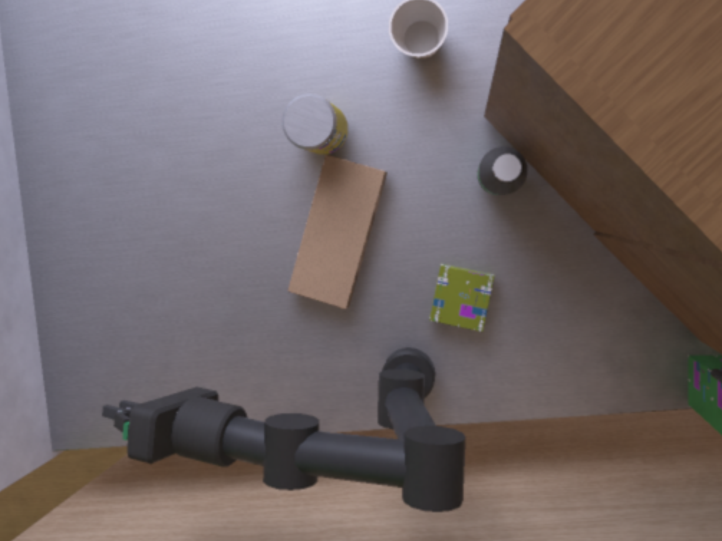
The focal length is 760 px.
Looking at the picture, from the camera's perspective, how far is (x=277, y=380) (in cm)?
115.3

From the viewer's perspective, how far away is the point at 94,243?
1173mm

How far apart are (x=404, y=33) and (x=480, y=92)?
137mm

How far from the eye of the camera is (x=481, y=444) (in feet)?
4.38

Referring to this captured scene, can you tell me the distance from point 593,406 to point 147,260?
0.69 metres

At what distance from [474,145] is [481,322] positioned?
0.823 feet

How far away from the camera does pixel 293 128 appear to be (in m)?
1.00

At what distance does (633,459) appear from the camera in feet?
3.87

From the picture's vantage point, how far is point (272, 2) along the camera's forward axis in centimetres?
110.2

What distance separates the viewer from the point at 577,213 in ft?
3.49

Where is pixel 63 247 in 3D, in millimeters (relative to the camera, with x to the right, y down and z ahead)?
(-458, -36, 1180)

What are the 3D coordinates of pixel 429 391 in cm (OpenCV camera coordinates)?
(9.8, 17.1, 109.0)

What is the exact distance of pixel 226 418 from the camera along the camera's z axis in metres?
0.82

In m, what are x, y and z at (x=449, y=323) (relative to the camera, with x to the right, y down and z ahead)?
(0.126, 0.075, 1.081)

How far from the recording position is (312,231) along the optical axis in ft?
3.57

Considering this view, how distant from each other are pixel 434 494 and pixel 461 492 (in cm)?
3.2
